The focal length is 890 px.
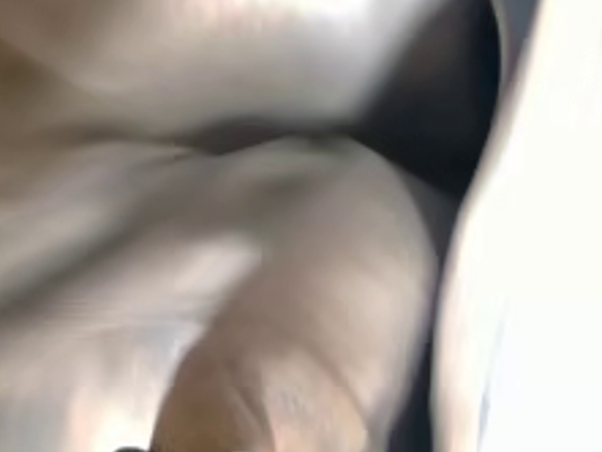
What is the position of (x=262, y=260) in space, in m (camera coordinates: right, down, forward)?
(-0.007, 0.006, 0.158)

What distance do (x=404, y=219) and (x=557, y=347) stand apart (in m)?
0.046

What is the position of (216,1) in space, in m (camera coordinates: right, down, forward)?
(-0.014, -0.036, 0.141)

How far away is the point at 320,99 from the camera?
15.3 cm

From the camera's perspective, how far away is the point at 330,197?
15.5 cm

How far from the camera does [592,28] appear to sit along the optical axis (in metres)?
0.139

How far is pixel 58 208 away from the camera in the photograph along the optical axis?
0.516 feet

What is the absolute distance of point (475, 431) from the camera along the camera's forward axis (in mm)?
187

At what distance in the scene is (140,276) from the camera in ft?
0.528

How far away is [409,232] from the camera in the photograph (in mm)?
156

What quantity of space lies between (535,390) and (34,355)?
0.099 metres

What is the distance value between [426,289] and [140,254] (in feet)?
0.168

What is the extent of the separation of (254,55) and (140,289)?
4.8cm

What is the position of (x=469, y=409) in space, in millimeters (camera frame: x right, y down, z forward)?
(32, 36, 182)

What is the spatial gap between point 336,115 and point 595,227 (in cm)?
5.0

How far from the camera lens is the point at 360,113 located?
0.508 feet

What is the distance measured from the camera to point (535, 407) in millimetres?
188

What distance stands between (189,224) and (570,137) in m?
0.065
